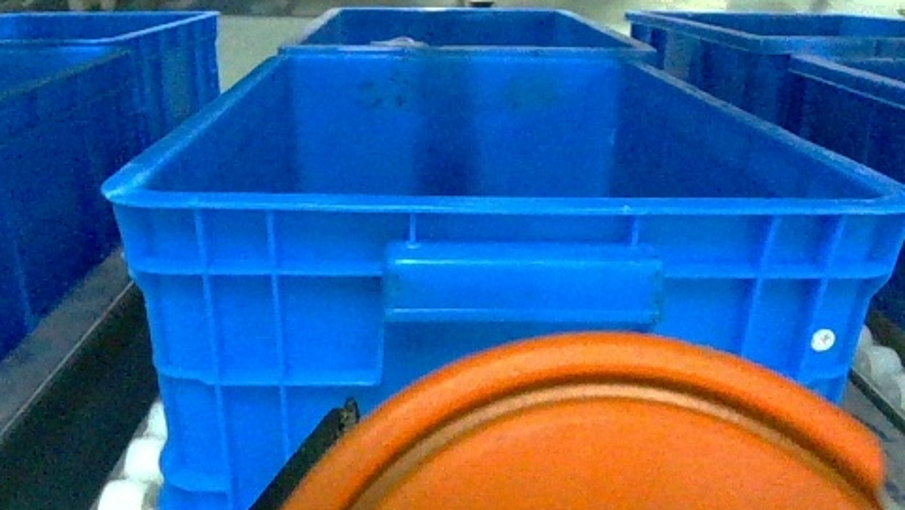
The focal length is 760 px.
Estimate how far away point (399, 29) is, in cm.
109.8
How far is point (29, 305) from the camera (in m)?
0.496
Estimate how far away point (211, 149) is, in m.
0.403
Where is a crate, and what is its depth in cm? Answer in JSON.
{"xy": [373, 215], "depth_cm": 28.0}
